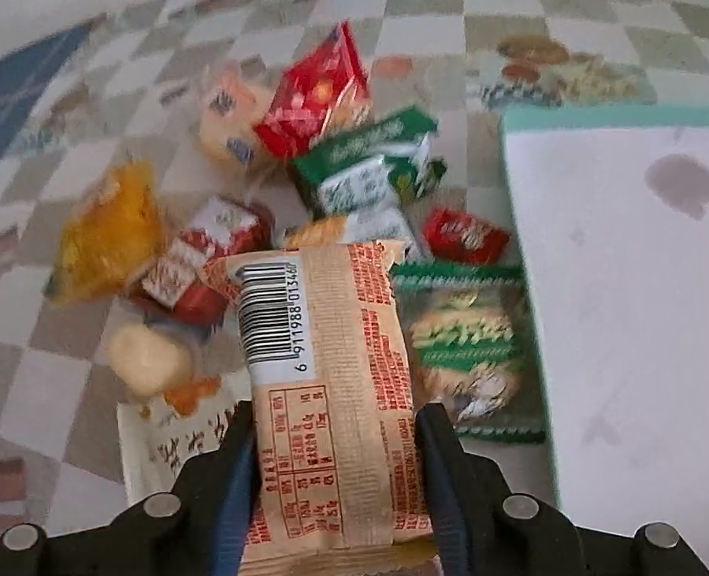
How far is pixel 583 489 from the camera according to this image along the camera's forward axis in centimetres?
17.0

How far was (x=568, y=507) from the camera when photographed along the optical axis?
0.553ft

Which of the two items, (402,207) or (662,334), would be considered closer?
(662,334)

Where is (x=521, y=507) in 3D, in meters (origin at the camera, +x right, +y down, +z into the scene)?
(0.030, 0.038, 0.075)

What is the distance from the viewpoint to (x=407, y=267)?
20.0cm

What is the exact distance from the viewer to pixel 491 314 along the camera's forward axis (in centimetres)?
18.8

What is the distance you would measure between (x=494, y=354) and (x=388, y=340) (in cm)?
7.9

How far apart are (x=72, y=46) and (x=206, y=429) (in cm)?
55.7

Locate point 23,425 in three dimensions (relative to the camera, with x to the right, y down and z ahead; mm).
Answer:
(-201, 84, 236)

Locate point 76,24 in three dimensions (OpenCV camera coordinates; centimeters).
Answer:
(-39.0, -37.6, 52.9)

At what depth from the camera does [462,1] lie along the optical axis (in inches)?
13.86

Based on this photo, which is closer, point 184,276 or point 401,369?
point 401,369

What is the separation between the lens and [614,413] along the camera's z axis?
182mm

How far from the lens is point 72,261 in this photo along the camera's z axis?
8.62 inches

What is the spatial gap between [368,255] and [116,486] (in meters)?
0.183

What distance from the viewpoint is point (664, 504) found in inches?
6.21

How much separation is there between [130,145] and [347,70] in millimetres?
201

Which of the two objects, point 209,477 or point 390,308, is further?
point 390,308

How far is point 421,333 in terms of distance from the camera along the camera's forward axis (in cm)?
17.9

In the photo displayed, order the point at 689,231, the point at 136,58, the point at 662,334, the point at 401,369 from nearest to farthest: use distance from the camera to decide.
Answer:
the point at 401,369
the point at 662,334
the point at 689,231
the point at 136,58

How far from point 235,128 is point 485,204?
14.7cm

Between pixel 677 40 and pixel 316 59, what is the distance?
0.297 m

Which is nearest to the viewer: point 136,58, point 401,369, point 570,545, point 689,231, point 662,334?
point 570,545
